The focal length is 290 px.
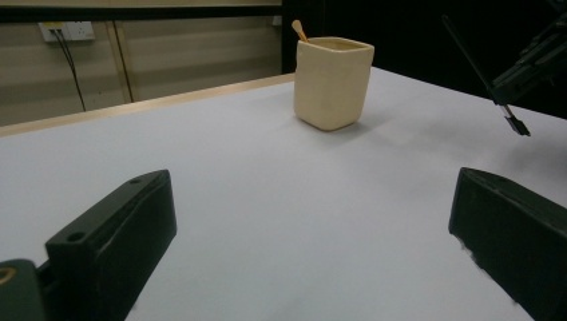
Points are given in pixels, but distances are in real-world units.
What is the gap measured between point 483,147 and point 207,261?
38.4 centimetres

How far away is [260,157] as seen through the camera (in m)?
0.34

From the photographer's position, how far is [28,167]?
11.74 inches

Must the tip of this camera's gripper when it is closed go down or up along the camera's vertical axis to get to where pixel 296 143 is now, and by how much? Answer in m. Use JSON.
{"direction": "up", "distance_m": 0.029}

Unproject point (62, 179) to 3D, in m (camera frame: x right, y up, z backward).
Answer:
(-0.220, -0.019, -0.285)

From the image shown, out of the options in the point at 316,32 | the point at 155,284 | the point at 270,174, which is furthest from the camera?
the point at 316,32

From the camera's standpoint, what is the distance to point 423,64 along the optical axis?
3.506 ft

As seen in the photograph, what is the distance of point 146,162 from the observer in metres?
0.32

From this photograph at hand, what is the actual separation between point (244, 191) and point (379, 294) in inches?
5.89

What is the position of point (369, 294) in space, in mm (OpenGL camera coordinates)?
(59, -92, -198)

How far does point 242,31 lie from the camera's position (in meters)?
1.66

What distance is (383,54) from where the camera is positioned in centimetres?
122.1

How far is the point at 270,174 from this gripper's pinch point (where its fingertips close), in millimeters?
202

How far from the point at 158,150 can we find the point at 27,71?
1.20m

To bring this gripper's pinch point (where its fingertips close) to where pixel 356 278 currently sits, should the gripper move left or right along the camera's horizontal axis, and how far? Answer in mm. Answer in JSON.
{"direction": "right", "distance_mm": 43}

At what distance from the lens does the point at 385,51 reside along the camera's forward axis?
1.20 metres

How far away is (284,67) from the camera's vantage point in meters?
1.60

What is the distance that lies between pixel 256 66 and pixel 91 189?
1670mm

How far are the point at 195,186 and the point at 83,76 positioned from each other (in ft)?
4.27

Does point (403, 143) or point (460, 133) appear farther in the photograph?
point (460, 133)

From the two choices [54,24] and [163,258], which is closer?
[163,258]

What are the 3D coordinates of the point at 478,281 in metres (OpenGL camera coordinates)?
(0.143, -0.089, -0.212)

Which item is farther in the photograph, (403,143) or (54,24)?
(54,24)

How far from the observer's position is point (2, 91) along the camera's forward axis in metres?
1.10

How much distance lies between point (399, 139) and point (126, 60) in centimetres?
136.9

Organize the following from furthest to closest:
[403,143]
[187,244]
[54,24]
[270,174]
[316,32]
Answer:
1. [316,32]
2. [54,24]
3. [403,143]
4. [270,174]
5. [187,244]

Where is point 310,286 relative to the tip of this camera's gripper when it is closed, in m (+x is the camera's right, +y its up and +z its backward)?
(0.009, -0.080, -0.087)
